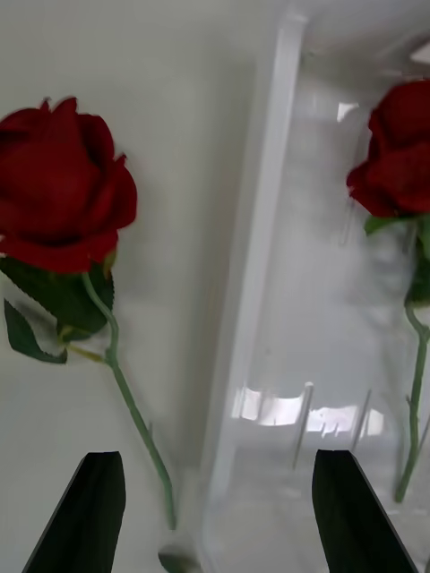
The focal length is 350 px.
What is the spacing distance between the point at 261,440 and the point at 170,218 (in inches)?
6.97

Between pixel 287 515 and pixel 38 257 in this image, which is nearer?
pixel 38 257

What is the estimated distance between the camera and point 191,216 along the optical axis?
219mm

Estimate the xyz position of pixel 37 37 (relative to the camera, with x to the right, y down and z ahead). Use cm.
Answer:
(-9.1, -13.2, 18.3)

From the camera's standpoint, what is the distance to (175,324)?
0.238m

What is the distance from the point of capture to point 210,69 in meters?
0.198

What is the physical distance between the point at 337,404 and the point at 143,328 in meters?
0.155

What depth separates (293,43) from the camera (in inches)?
6.47

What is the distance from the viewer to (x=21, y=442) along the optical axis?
246mm

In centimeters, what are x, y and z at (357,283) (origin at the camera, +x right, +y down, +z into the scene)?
(10.1, -0.3, 23.9)

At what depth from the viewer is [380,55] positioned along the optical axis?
0.188 m

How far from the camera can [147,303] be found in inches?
9.09

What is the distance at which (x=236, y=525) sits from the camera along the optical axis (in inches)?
11.50

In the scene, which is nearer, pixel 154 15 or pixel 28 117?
pixel 28 117

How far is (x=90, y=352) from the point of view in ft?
0.766

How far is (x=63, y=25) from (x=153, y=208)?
0.104m

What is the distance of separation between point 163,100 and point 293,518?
0.326 metres

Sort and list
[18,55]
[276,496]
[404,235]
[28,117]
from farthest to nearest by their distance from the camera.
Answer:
[276,496] → [404,235] → [18,55] → [28,117]

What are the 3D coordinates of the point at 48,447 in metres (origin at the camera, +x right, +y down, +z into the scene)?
(-0.116, 0.115, 0.250)

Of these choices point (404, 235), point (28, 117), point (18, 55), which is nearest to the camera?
point (28, 117)

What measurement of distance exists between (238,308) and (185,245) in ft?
0.182

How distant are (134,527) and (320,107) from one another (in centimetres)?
33.4

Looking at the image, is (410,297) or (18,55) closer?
(18,55)
